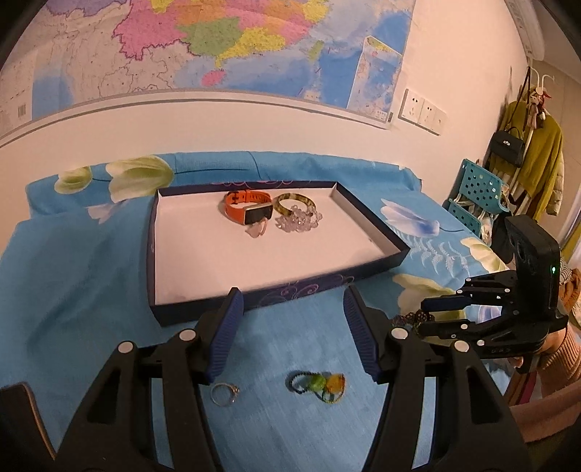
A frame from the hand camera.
### How far from the camera would you say the teal perforated chair at pixel x=475, y=192 is?
74.5 centimetres

### Work out how far the double socket at pixel x=423, y=110 is from the camera's viewpoint.
48.6 centimetres

### Please verify whether the lens is less than 90 centimetres from the surface at x=405, y=117.
yes

